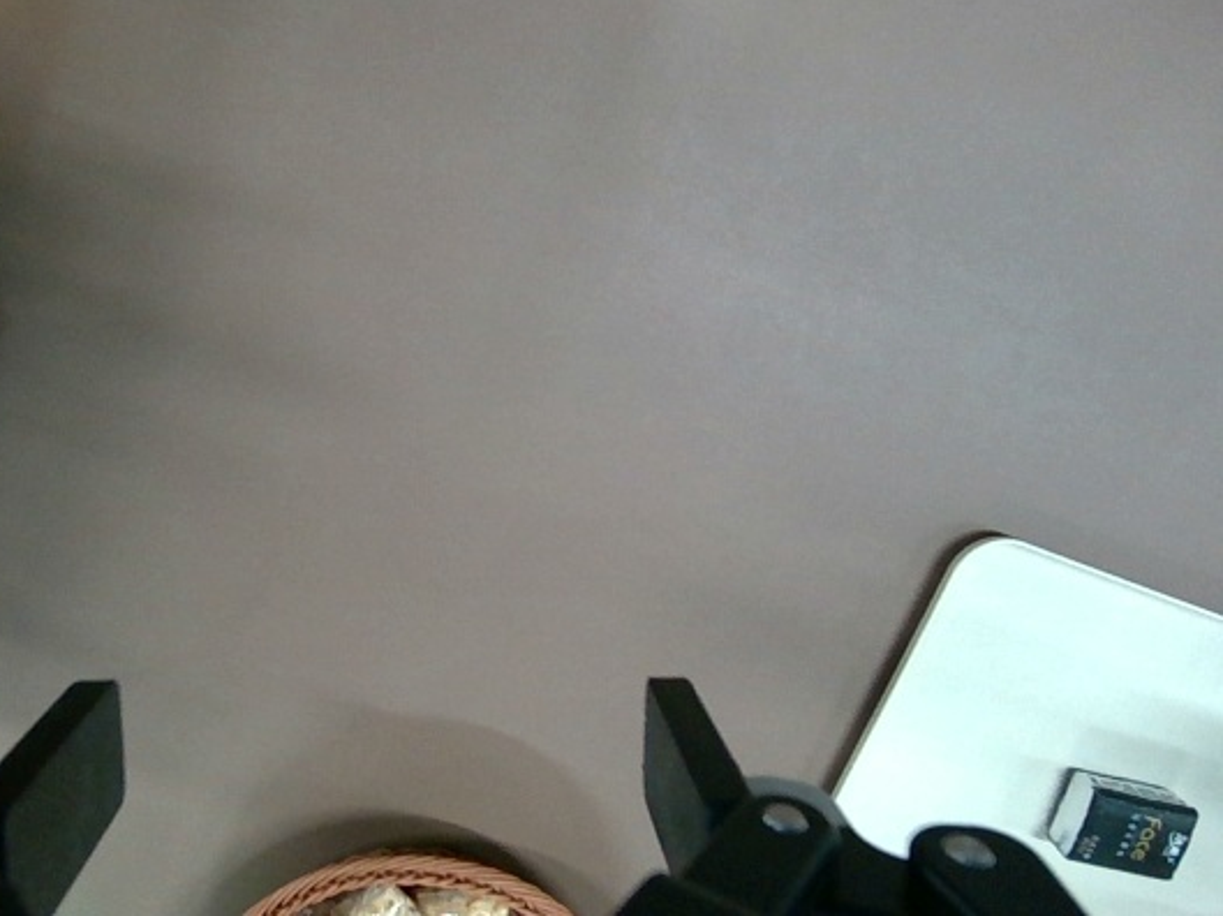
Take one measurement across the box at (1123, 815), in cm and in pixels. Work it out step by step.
Physical span: about 5.3 cm
Edge pixels: (1112, 868), (1132, 780)
Apparent span = sqrt((1132 - 1112)^2 + (868 - 780)^2) = 90 px
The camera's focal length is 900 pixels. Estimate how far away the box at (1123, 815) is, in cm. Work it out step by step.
Depth = focal length * physical span / apparent span = 900 * 5.3 / 90 = 53.0 cm
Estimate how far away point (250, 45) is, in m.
0.47
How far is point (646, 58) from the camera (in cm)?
47.7
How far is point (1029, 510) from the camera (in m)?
0.52
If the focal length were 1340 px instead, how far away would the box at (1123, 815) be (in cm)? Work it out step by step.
Depth = focal length * physical span / apparent span = 1340 * 5.3 / 90 = 78.9 cm
